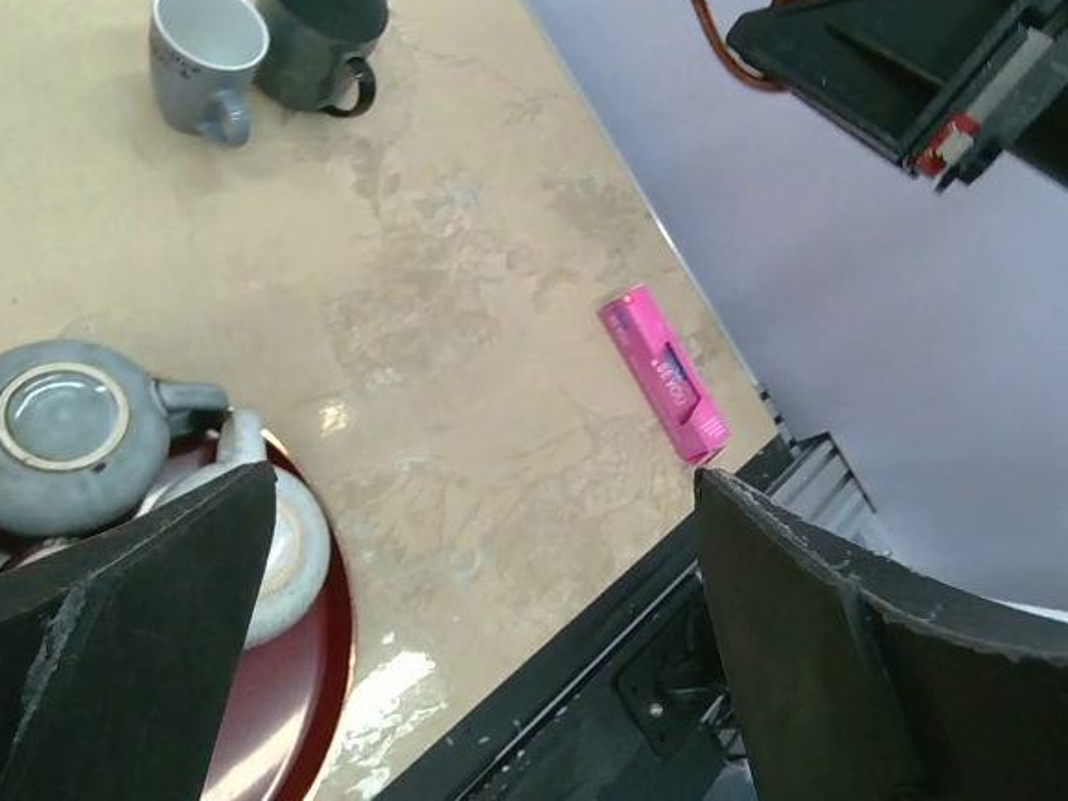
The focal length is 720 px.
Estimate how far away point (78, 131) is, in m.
0.471
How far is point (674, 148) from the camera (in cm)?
77.1
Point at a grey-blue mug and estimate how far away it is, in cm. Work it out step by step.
Location: (208, 35)
Opposite edges: (149, 48), (255, 70)
Apparent size = sqrt((255 - 149)^2 + (70 - 48)^2) = 108 px
Physical size: about 6.5 cm
Depth = focal length * physical size / apparent size = 720 * 6.5 / 108 = 43.3 cm
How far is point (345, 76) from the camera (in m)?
0.533
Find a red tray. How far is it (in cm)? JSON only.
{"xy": [291, 685], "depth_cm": 41.9}
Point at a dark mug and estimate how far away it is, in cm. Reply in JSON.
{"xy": [323, 8], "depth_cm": 55.1}
